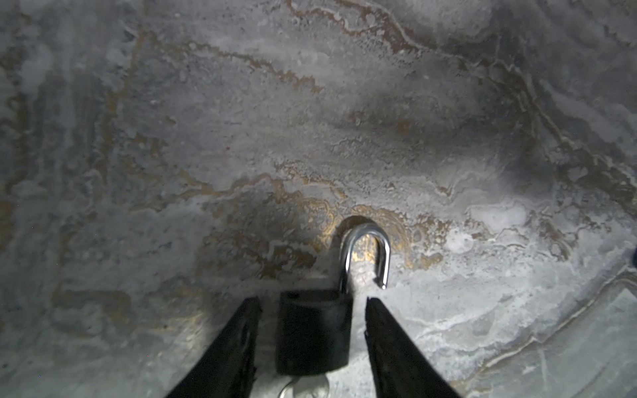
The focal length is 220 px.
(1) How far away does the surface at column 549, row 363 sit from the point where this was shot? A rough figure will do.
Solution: 13cm or so.
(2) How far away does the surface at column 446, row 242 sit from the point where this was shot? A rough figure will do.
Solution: 12cm or so.
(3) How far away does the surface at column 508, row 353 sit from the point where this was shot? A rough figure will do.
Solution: 13cm or so.
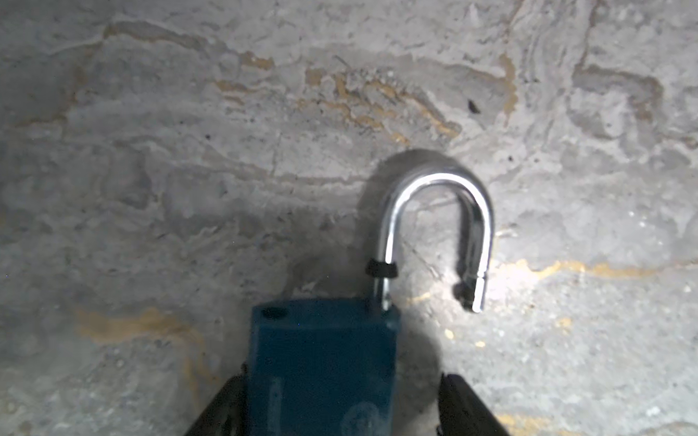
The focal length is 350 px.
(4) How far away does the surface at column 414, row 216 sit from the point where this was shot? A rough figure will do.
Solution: 9cm or so.
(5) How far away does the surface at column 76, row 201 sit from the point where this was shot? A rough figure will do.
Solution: 9cm or so.
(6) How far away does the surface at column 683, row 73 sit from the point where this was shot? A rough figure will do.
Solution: 9cm or so.
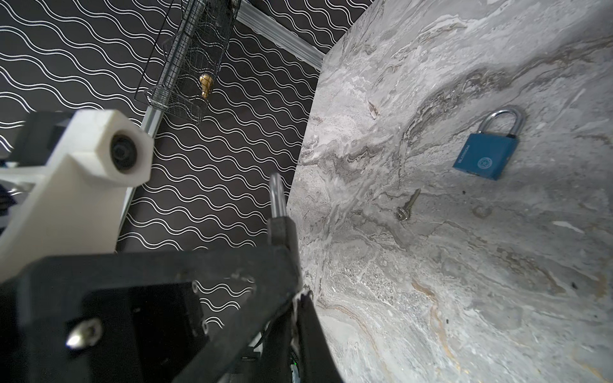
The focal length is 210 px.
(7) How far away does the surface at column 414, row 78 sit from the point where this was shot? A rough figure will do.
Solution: 32cm or so.
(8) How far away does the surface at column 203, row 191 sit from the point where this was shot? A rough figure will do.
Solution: 59cm or so.
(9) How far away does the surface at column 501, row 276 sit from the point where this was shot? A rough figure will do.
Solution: 17cm or so.
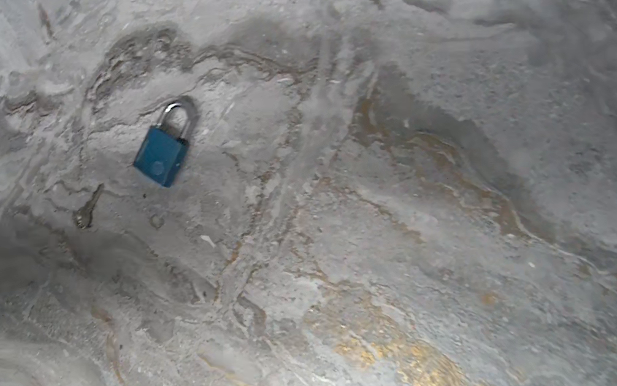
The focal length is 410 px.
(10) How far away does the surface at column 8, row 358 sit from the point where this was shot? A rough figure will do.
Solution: 36cm or so.
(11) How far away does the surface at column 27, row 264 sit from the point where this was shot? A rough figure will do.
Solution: 36cm or so.
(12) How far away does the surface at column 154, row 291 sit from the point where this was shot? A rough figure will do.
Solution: 31cm or so.
